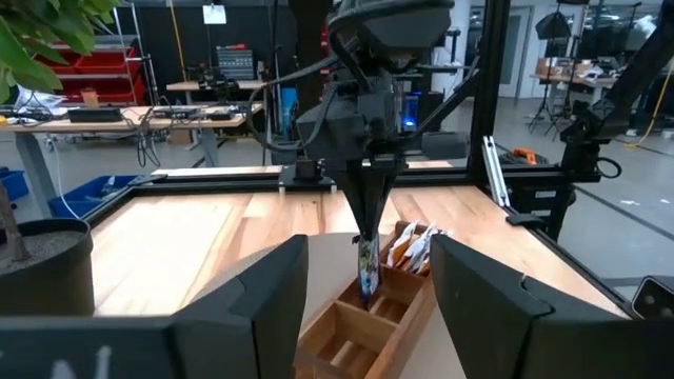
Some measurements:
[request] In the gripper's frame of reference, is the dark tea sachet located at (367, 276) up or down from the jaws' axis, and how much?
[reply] 132 mm down
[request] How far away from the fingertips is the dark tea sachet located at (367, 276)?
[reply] 227 mm
